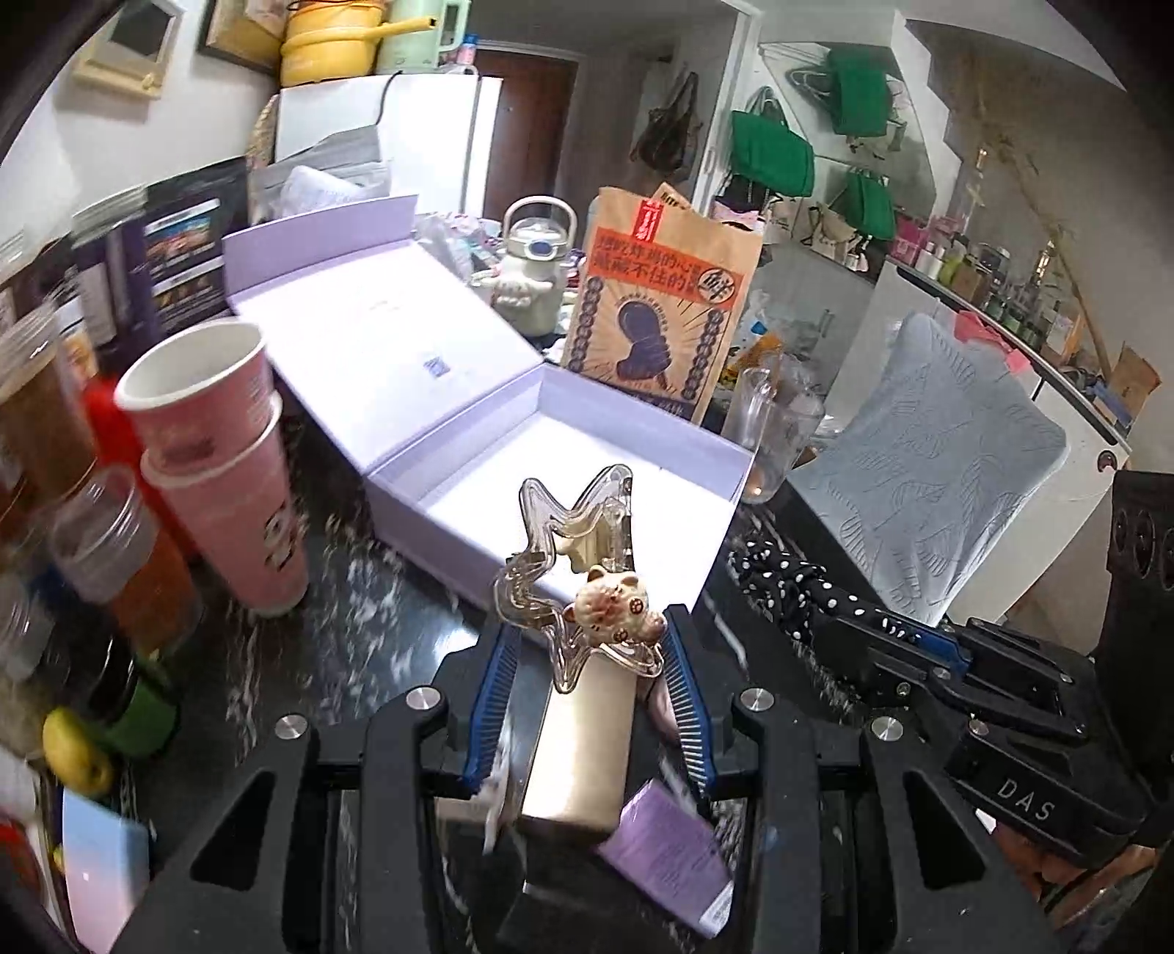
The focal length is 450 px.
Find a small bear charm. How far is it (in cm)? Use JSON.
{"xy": [609, 607], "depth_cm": 10.0}
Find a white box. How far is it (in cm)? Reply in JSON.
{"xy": [438, 402], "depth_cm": 33.4}
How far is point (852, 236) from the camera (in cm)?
185.4
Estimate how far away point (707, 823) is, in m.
0.200
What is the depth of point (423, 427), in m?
0.316
